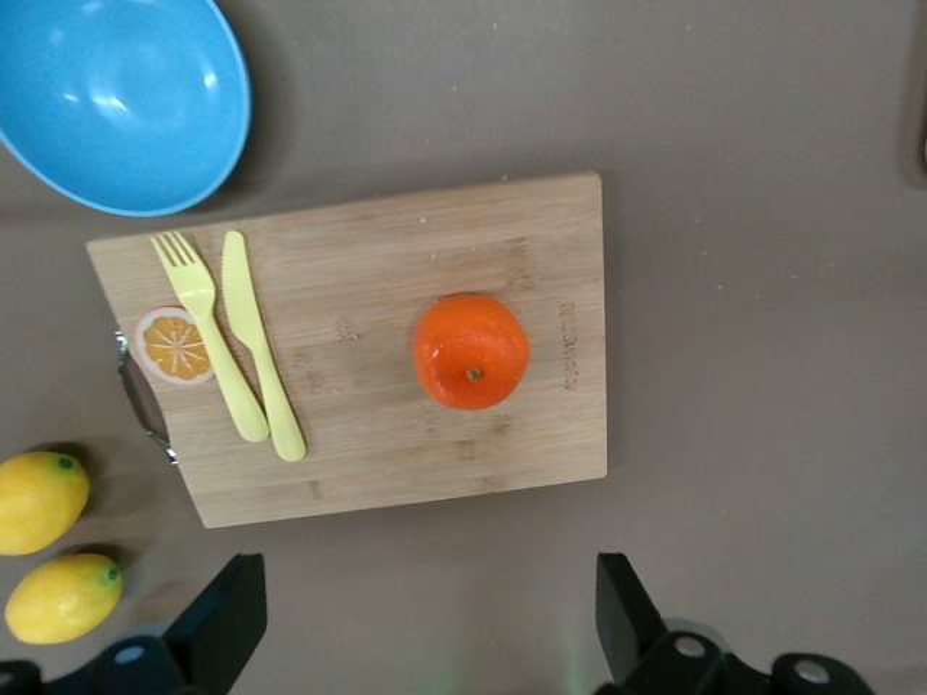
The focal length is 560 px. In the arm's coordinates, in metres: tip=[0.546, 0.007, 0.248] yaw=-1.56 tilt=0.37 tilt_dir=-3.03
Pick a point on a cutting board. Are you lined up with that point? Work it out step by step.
Cutting board: at (349, 277)
Going straight down, the gripper lands at: (436, 301)
Offset right in the picture ≈ -0.057 m
Offset up in the picture ≈ 0.012 m
Picture right, in the arm's axes = (cos(yaw), sin(yaw)) = (cos(-1.56), sin(-1.56)) = (0.011, -1.000)
Picture up, in the arm's axes = (-sin(yaw), cos(yaw)) = (1.000, 0.011)
Move = offset right × picture right + offset up × picture up = -0.057 × (0.011, -1.000) + 0.012 × (1.000, 0.011) = (0.011, 0.057) m
New position = tip + move = (0.546, 0.007) + (0.011, 0.057) = (0.557, 0.064) m
Distance to move = √(0.011² + 0.057²) = 0.058 m
Lined up (within 0.02 m)? 0.058 ≥ 0.02, so no
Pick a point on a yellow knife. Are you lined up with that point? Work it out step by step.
Yellow knife: at (262, 346)
Going straight down, the gripper lands at: (436, 301)
Offset right in the picture ≈ -0.120 m
Offset up in the picture ≈ -0.035 m
Picture right, in the arm's axes = (cos(yaw), sin(yaw)) = (cos(-1.56), sin(-1.56)) = (0.011, -1.000)
Picture up, in the arm's axes = (-sin(yaw), cos(yaw)) = (1.000, 0.011)
Move = offset right × picture right + offset up × picture up = -0.120 × (0.011, -1.000) + (-0.035) × (1.000, 0.011) = (-0.036, 0.120) m
New position = tip + move = (0.546, 0.007) + (-0.036, 0.120) = (0.510, 0.127) m
Distance to move = √((-0.036)² + 0.120²) = 0.125 m
Lined up (within 0.02 m)? 0.125 ≥ 0.02, so no
